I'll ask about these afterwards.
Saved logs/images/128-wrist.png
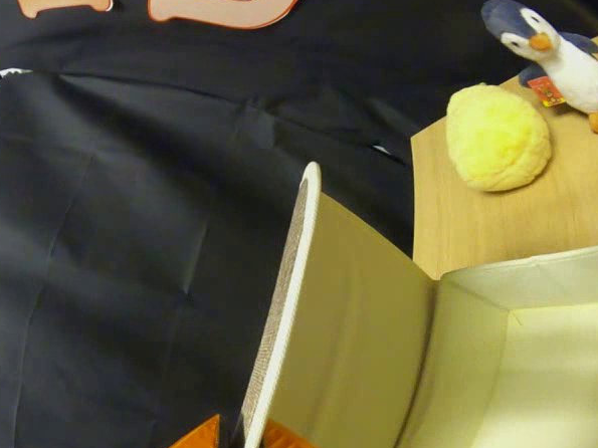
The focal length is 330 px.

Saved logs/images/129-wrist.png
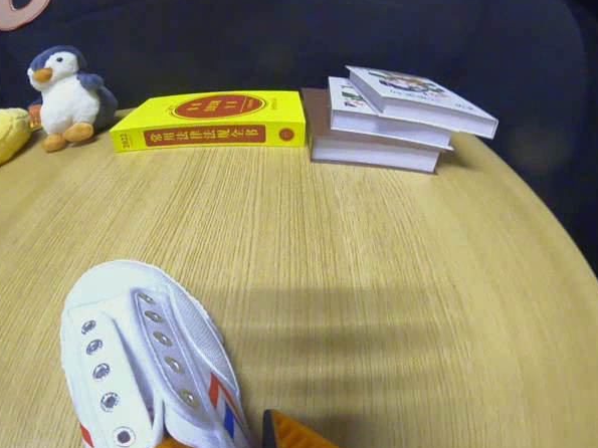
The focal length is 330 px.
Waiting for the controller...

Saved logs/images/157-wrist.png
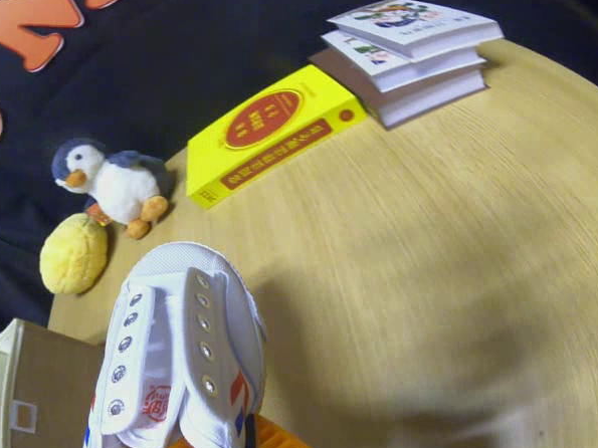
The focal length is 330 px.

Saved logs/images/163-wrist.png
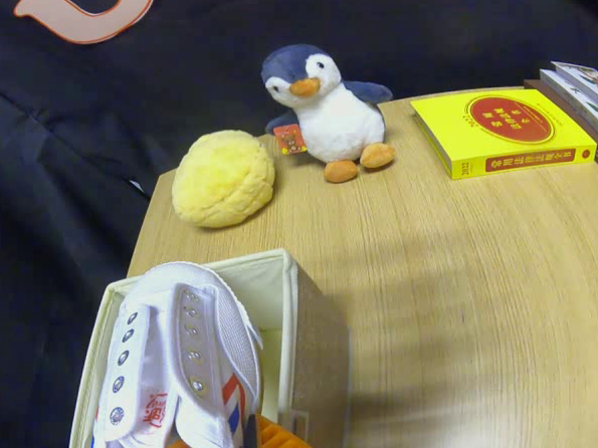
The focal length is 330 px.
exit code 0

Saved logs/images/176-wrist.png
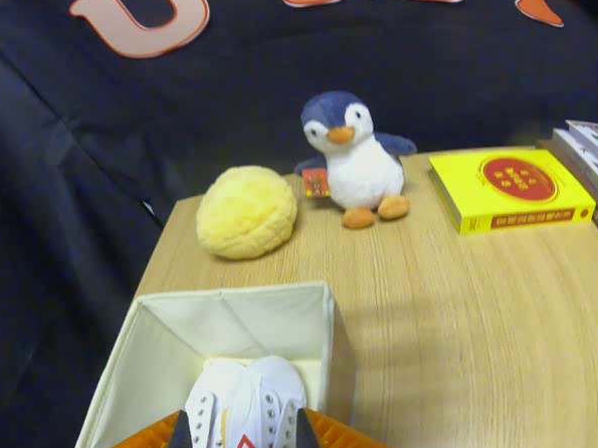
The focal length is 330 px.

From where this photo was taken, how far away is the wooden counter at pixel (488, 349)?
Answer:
30.1 cm.
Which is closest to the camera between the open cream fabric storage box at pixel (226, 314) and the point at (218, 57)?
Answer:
The open cream fabric storage box at pixel (226, 314).
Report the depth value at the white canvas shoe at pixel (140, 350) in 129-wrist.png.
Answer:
11.3 cm.
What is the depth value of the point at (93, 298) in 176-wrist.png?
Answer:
80.8 cm.
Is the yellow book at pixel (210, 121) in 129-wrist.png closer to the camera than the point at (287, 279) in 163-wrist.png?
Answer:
Nope.
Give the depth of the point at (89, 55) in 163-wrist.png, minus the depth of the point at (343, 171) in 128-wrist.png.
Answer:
-36.5 cm.
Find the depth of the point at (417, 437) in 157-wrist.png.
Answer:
17.6 cm.
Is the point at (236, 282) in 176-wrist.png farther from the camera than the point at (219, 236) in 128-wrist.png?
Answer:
Nope.
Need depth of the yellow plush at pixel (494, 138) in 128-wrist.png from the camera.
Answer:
35.2 cm.
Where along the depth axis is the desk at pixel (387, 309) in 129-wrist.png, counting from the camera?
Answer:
21.2 cm.
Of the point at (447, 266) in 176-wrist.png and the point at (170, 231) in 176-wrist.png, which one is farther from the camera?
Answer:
The point at (170, 231) in 176-wrist.png.
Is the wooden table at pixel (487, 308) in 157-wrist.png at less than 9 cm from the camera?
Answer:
Nope.
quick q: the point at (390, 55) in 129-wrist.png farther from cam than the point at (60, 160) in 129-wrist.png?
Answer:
Yep.
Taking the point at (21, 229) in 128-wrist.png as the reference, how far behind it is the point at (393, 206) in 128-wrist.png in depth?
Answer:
29.2 cm.
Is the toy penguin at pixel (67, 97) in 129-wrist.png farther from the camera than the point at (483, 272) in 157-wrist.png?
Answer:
Yep.
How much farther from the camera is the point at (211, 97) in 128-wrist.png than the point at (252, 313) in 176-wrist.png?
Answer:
59.6 cm.
